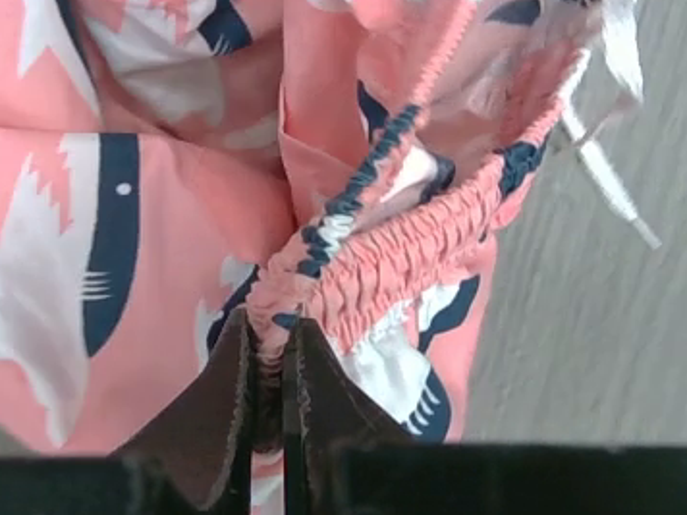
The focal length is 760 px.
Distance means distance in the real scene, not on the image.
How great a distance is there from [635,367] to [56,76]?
0.227m

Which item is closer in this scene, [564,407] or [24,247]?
[24,247]

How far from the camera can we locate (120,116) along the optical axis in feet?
0.777

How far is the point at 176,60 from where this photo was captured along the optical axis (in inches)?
8.63

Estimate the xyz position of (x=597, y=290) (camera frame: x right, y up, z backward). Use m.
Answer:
(0.093, -0.012, -0.285)

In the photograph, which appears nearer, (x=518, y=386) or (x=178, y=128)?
(x=178, y=128)

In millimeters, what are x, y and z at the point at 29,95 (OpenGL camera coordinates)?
(-90, 46, -210)

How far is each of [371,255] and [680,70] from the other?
0.577ft

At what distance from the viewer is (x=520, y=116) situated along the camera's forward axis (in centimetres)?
17.9

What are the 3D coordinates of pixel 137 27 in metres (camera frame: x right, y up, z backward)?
(-0.058, 0.064, -0.207)

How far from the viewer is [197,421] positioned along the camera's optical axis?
0.298 feet

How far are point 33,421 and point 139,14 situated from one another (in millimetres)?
123

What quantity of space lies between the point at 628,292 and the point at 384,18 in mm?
170

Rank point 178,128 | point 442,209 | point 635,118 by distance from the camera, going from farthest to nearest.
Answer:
point 635,118 → point 178,128 → point 442,209

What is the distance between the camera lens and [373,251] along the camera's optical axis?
14.8 centimetres

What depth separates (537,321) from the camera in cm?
28.8

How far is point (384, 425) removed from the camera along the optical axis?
0.302 ft

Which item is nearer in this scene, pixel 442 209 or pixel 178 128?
pixel 442 209

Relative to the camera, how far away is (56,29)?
0.211 metres

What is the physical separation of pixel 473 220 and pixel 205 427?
0.306 feet

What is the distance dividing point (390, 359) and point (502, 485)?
0.130m

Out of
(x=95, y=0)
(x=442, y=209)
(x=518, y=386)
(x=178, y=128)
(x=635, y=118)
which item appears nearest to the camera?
(x=442, y=209)

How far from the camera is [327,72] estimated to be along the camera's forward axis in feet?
0.577
